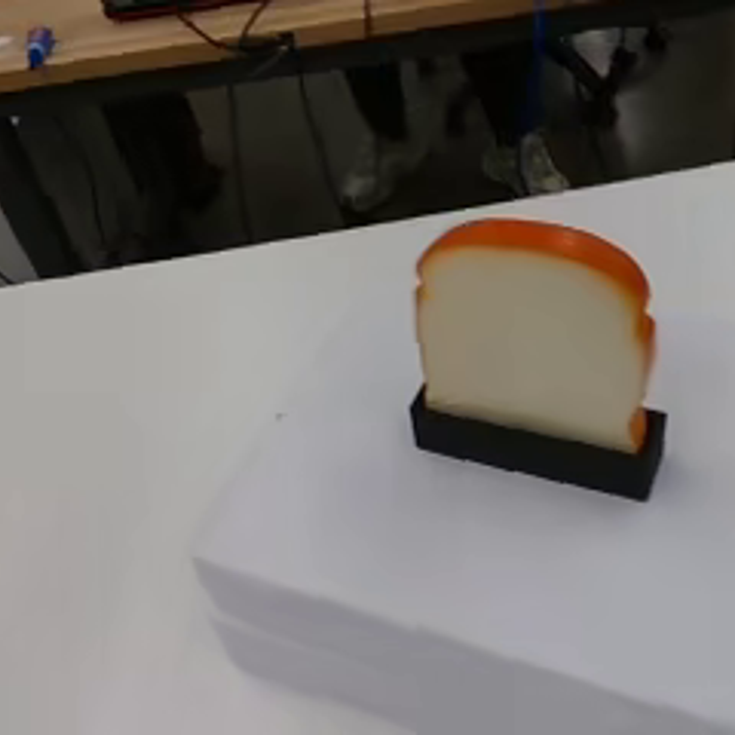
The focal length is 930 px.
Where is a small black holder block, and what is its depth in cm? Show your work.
Location: (537, 445)
Edge pixels: (415, 432), (659, 457)
Apparent span = √((659 − 415)² + (457 − 432)²) = 245 px
True span ≈ 11.6 cm
Depth = focal length × true span / apparent span = 930 × 11.6 / 245 = 44.0 cm
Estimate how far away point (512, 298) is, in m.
0.38
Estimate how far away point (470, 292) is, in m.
0.39
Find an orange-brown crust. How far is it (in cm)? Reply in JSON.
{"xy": [540, 240], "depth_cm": 35.8}
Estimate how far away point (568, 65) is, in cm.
244.6
